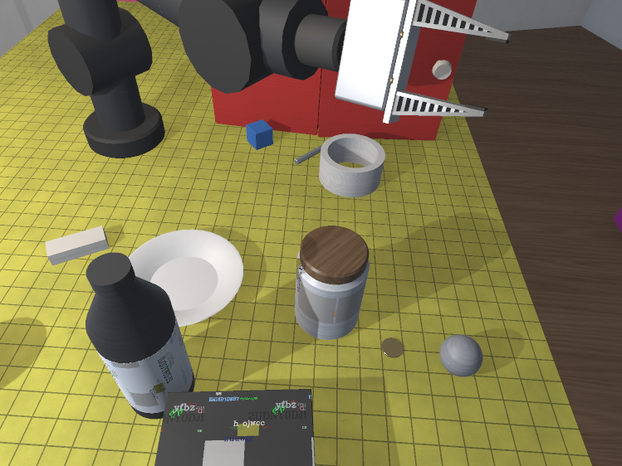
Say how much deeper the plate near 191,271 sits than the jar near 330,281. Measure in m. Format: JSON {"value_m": 0.130}
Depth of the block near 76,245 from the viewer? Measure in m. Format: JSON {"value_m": 0.547}
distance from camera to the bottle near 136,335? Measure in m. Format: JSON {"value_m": 0.329}
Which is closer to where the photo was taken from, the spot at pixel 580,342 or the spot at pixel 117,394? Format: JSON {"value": "spot at pixel 117,394"}
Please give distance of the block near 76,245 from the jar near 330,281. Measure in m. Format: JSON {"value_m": 0.339}
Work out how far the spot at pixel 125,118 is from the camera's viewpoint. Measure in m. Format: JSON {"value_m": 0.676}
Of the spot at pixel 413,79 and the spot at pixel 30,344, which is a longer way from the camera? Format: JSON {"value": "spot at pixel 413,79"}
